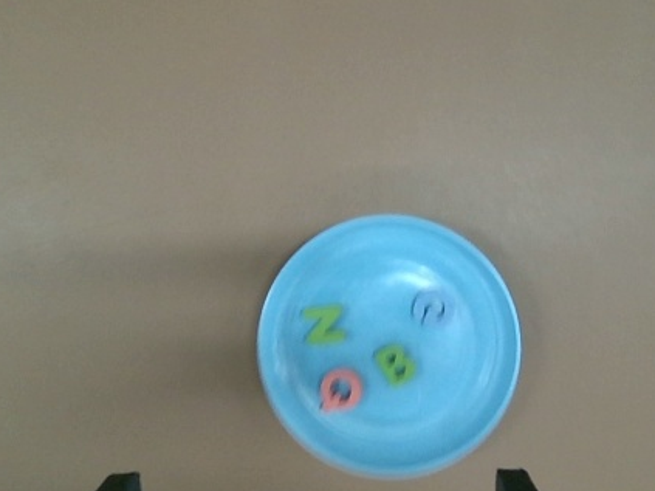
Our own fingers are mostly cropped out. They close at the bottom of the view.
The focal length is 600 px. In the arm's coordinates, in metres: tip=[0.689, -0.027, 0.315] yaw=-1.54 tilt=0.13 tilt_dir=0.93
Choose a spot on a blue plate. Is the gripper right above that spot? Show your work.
Blue plate: pixel (466, 387)
Spot straight below the gripper: (380, 323)
Error right in the image: about 0.066 m
Error up in the image: about -0.050 m
Image right, in the arm's axes = (cos(yaw), sin(yaw)) = (cos(-1.54), sin(-1.54)) = (0.031, -1.000)
Image up, in the arm's axes = (-sin(yaw), cos(yaw)) = (1.000, 0.031)
Move = error right * image right + error up * image up = 0.066 * (0.031, -1.000) + (-0.050) * (1.000, 0.031) = (-0.048, -0.068) m
New position = tip + move = (0.689, -0.027) + (-0.048, -0.068) = (0.641, -0.095) m
Distance to move = sqrt((-0.048)^2 + (-0.068)^2) = 0.083 m
Lined up (within 0.02 m)? 0.083 >= 0.02, so no
